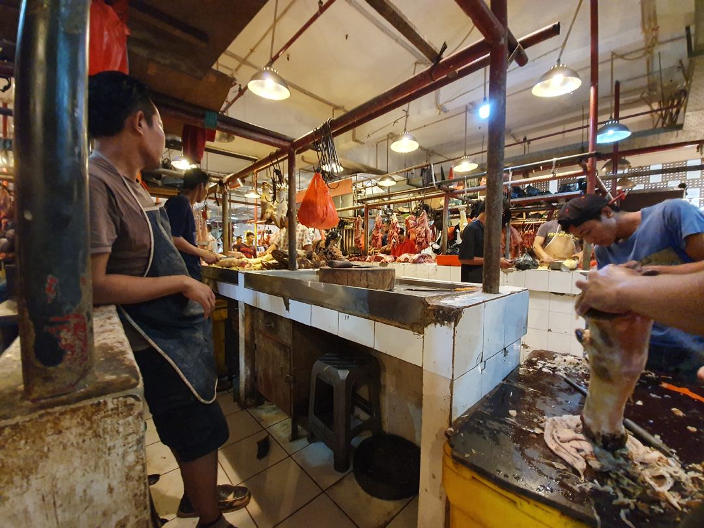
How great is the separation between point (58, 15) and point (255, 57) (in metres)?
5.50

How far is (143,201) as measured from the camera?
1246 mm

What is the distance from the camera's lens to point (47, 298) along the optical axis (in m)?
0.51

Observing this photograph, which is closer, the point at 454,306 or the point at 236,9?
the point at 454,306

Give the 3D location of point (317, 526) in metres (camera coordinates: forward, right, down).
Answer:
(1.74, -0.22, 1.68)

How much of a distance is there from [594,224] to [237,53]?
18.8ft

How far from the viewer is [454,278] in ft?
16.3

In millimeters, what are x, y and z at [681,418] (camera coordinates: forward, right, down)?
(1210, 1466, 686)

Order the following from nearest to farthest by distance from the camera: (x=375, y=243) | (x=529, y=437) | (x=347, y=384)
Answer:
(x=529, y=437), (x=347, y=384), (x=375, y=243)

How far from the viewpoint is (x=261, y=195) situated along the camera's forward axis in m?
4.45

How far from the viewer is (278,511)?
6.03 feet

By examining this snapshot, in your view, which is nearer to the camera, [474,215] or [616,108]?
[474,215]

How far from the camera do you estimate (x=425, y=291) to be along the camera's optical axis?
7.05 ft

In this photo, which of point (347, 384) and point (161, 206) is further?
point (347, 384)

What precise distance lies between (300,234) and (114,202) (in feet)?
16.6

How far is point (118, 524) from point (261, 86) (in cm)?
462

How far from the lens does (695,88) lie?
405 centimetres

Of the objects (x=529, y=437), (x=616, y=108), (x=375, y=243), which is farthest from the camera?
(x=375, y=243)

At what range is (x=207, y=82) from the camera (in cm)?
207

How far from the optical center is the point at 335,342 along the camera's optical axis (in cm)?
277

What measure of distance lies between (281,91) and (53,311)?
4.45m

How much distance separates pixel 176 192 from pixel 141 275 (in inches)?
176

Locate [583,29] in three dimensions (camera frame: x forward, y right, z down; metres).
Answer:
(4.18, 3.55, -3.60)
